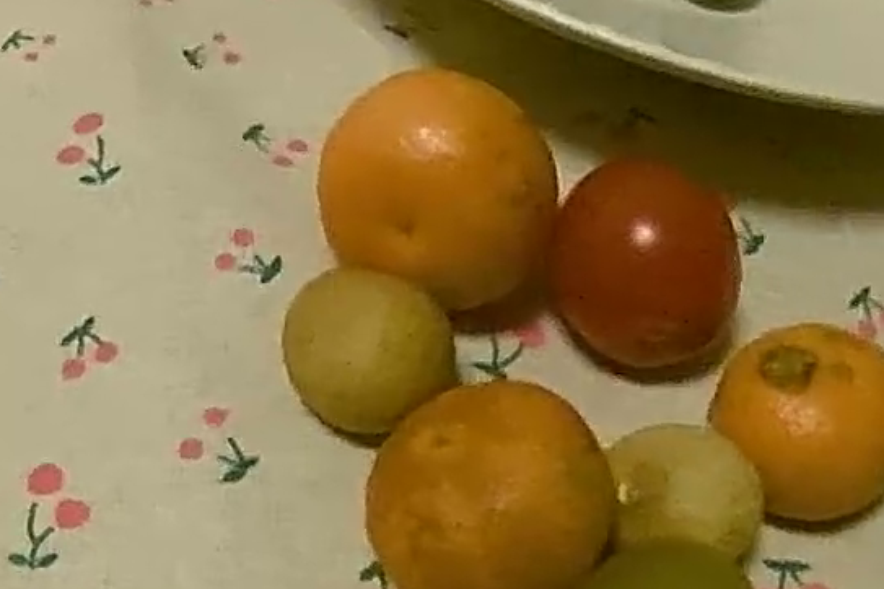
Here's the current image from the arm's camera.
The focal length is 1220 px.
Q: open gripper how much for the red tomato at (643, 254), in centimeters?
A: Around 3.4 centimetres
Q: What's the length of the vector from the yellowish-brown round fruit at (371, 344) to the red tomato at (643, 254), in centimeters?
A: Around 5.0 centimetres
